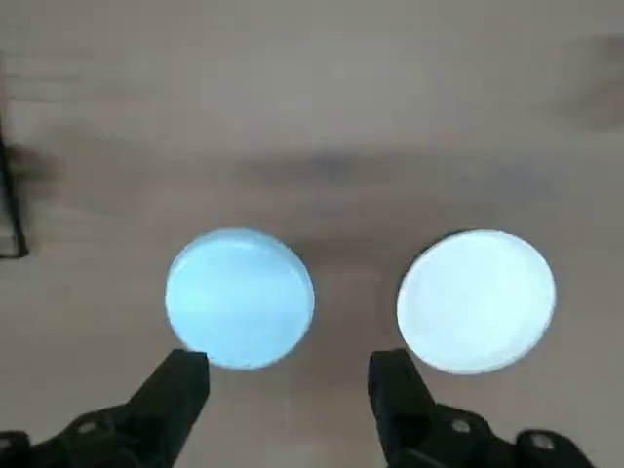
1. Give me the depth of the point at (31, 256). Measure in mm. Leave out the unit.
454
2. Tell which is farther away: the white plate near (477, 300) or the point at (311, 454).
point at (311, 454)
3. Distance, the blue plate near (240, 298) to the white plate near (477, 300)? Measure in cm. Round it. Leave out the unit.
28
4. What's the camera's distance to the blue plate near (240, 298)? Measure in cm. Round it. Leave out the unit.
42
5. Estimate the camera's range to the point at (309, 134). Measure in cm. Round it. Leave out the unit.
41
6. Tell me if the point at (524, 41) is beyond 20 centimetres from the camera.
yes
